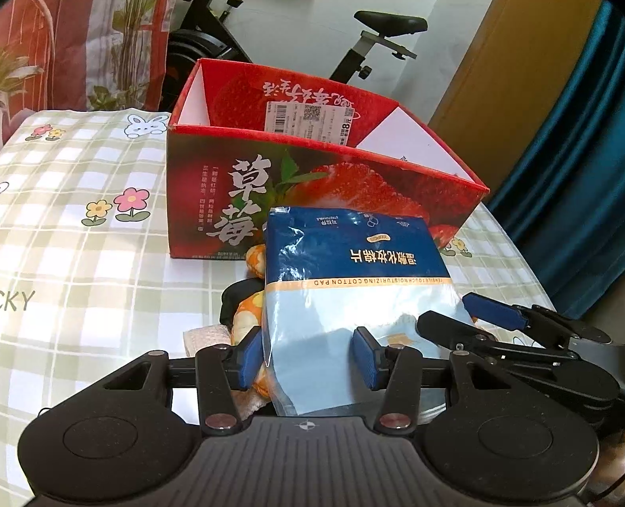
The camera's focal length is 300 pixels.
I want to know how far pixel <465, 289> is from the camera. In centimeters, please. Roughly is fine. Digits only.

35

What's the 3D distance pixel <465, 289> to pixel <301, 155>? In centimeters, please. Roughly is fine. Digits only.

28

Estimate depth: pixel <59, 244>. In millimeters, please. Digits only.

211

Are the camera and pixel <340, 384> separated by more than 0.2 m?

No

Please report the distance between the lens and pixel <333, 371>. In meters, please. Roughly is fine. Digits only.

0.14

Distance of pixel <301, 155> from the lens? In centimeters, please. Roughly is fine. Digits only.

20

